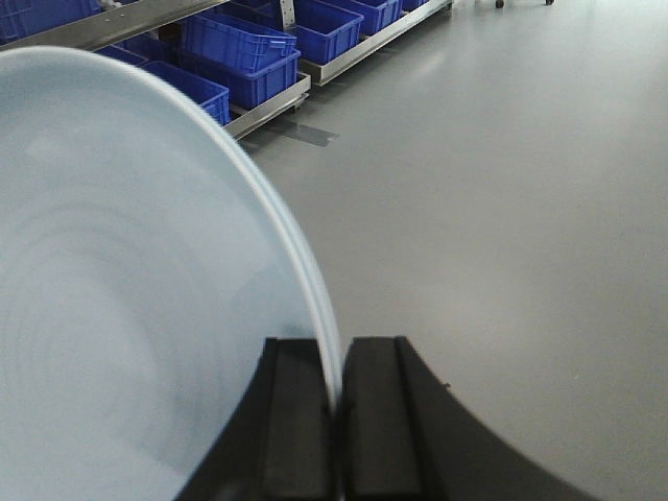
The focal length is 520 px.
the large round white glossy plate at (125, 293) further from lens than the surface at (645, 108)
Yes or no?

No

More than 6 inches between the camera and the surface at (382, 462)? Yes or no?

No

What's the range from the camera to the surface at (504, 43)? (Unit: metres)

Approximately 3.232 metres.

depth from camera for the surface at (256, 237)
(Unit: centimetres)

Estimated at 12.7 centimetres.

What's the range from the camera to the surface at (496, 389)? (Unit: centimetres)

Roughly 132.1 centimetres.

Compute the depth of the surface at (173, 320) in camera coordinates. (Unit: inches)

The surface at (173, 320) sits about 5.6 inches away.

